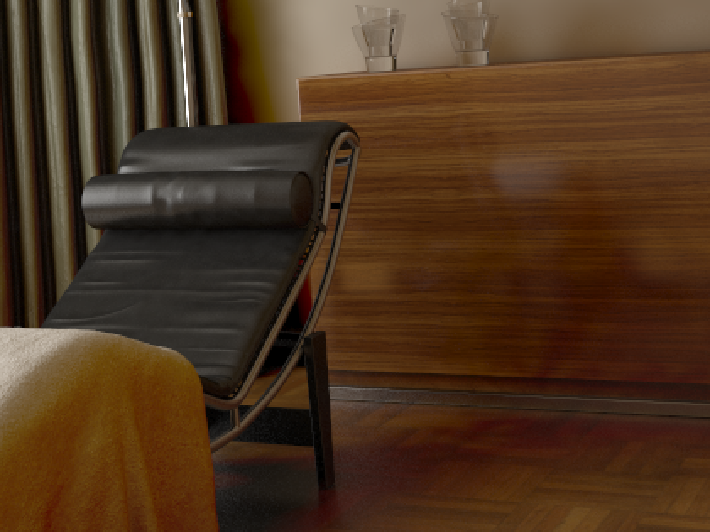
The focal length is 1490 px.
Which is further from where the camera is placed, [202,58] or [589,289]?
[202,58]

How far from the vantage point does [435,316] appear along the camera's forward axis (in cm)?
407

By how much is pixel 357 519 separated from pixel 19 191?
66.6 inches

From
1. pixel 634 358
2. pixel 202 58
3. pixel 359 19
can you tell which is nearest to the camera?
pixel 634 358

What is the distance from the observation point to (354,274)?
4.15m

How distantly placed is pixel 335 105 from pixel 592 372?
97 centimetres

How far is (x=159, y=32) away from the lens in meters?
4.39

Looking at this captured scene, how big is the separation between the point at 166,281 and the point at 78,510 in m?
0.99

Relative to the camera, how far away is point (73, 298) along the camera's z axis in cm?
345

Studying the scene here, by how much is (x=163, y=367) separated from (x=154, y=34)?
72.3 inches

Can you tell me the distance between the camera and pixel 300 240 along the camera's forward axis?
3.40 meters

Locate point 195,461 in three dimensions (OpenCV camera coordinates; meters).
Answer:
(-0.30, 0.36, 2.82)

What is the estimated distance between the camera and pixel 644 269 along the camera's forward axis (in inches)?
151

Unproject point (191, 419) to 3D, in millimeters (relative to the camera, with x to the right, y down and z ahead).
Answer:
(-304, 282, 2825)

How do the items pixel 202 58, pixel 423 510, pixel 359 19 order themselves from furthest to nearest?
1. pixel 202 58
2. pixel 359 19
3. pixel 423 510

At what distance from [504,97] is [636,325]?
2.16 feet

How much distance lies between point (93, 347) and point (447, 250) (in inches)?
64.1

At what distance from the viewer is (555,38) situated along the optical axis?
4.27m

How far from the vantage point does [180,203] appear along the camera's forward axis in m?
3.44

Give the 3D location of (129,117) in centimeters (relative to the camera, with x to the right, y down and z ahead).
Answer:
(-66, -43, 436)

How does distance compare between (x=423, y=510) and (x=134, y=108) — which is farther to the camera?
(x=134, y=108)

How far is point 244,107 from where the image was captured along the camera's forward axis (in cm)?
469
